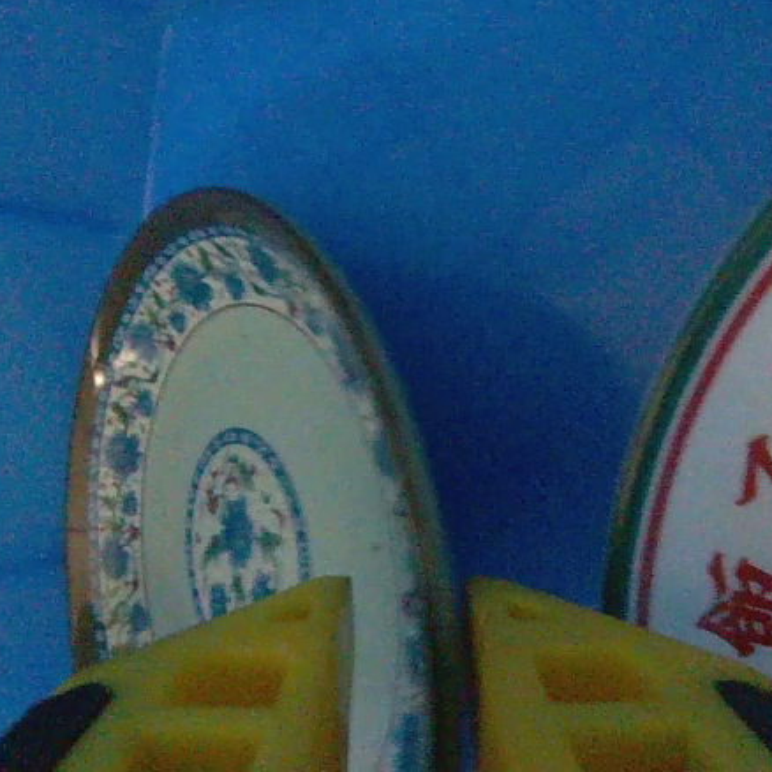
### From the tips of the fingers, how far is it to the plastic bin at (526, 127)?
0.08 m

